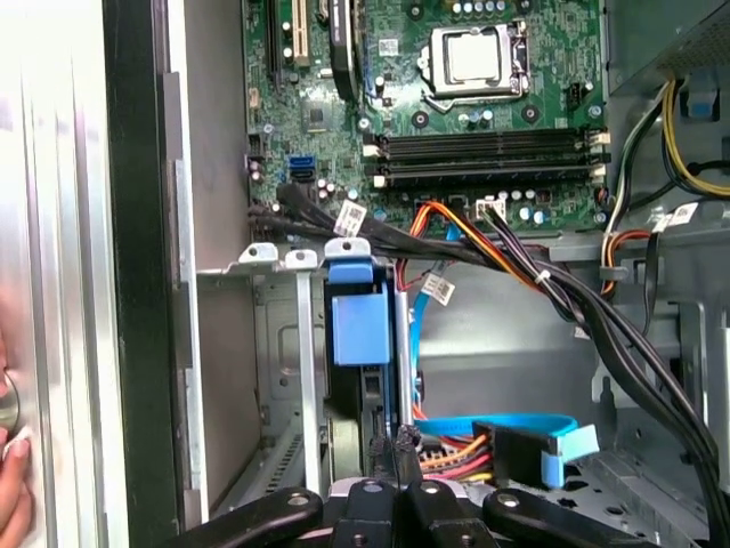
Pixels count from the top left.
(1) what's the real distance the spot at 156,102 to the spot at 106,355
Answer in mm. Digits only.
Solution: 250
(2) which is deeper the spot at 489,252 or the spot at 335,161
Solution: spot at 335,161
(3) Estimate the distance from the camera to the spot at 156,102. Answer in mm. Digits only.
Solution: 157
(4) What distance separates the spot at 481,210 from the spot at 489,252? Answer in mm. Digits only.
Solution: 39
